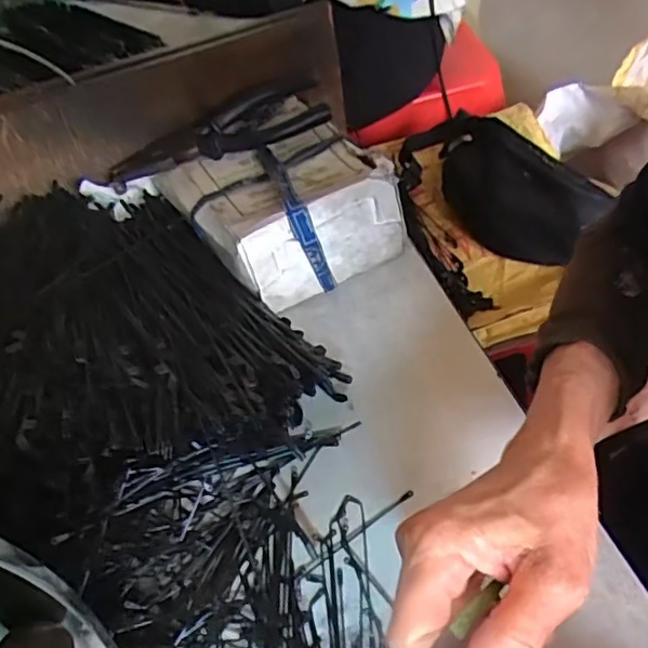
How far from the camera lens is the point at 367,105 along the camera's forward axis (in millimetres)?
1028

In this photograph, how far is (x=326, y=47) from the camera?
54.8cm

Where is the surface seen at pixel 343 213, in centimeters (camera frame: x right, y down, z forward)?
(1.3, -7.4, 43.3)

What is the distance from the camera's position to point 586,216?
0.72 meters

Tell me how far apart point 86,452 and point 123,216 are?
22.7cm

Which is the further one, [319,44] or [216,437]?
[319,44]

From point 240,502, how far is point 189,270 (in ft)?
0.55

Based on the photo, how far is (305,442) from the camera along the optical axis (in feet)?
1.29

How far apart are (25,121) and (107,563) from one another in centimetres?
34.2

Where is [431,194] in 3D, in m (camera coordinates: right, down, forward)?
(0.143, -0.173, 0.860)

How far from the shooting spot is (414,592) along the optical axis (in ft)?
0.78

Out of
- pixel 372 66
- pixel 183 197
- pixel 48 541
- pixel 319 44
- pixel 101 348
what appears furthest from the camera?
pixel 372 66

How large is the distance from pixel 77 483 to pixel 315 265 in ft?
0.67

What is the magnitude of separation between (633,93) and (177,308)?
82.5 centimetres

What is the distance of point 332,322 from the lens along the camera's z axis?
45.0 centimetres

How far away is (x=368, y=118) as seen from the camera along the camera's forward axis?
105.5cm

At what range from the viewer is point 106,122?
51.8 centimetres

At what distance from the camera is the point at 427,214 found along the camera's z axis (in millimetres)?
831

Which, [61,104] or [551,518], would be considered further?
[61,104]

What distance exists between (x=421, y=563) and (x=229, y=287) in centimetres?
24.9

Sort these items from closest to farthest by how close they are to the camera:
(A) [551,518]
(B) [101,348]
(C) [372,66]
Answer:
1. (A) [551,518]
2. (B) [101,348]
3. (C) [372,66]

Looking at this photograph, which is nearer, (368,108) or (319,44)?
(319,44)

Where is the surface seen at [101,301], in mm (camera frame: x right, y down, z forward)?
(-148, -15, 428)
